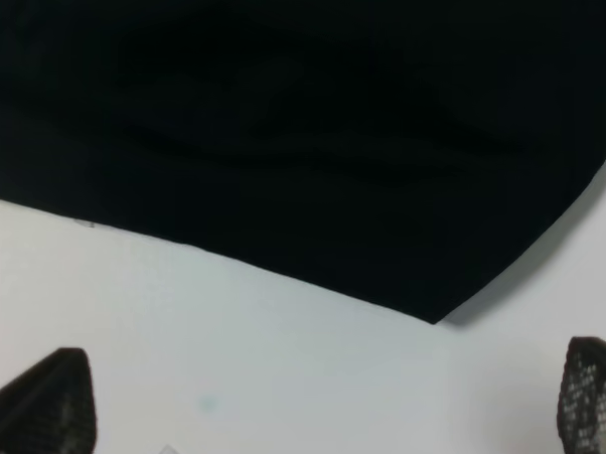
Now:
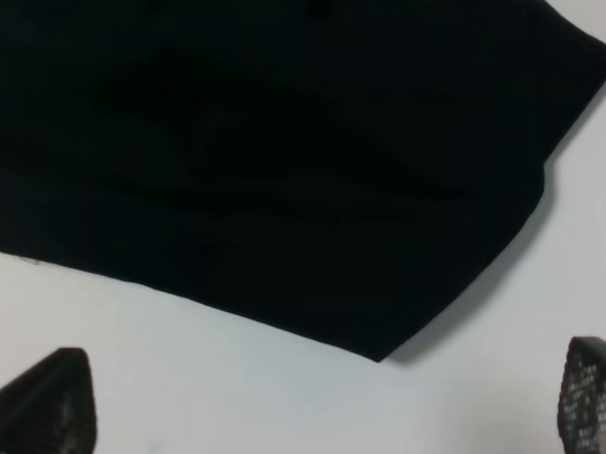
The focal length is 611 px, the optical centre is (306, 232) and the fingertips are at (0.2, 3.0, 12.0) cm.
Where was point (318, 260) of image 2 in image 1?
[371, 220]
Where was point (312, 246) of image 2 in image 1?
[364, 206]
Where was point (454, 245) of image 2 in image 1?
[513, 204]
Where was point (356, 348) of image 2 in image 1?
[409, 310]
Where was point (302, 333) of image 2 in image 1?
[355, 295]
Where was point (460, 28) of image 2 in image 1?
out of view
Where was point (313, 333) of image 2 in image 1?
[365, 294]
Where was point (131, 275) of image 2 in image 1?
[182, 236]
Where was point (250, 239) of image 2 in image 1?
[301, 199]
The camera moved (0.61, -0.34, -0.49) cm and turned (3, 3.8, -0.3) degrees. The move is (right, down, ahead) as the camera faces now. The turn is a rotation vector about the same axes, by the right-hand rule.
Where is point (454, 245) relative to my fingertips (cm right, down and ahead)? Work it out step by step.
Same point in image 1: (513, 204)
Lens distortion: small
Corrected for the turn = (513, 204) rotated by (-3, -3.8, 0.3) degrees = (469, 237)
Parallax in x = 469 - 454 = 15 px
Pixels from centre = 469 - 306 = 163 px
Depth = (focal length * move right - pixels from centre * move ahead) / parallax = (611 * 0.61 - 163 * (-0.49)) / 15 = (372.71 - (-79.87)) / 15 = 452.58 / 15 = 30.2 cm
Right of the camera = (x - centre x) * depth / focal length = (454 - 306) * 30.2 / 611 = 7.3 cm
Down from the camera = (y - centre y) * depth / focal length = (245 - 232) * 30.2 / 611 = 0.6 cm
Offset = (right, down, depth) - fingertips = (7.3, 0.6, 30.2) - (0.2, 3.0, 12.0) = (7.1, -2.4, 18.2) cm
Between the fingers? no
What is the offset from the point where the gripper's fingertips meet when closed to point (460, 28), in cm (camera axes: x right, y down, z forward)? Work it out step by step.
Same point in image 1: out of view, so can't triangulate
Depth by eye: about 30.5 cm
Right of the camera = (x - centre x) * depth / focal length = (460 - 306) * 30.5 / 611 = 7.7 cm
Down from the camera = (y - centre y) * depth / focal length = (28 - 232) * 30.5 / 611 = -10.2 cm
Offset = (right, down, depth) - fingertips = (7.7, -10.2, 30.5) - (0.2, 3.0, 12.0) = (7.5, -13.2, 18.5) cm
Between the fingers? no
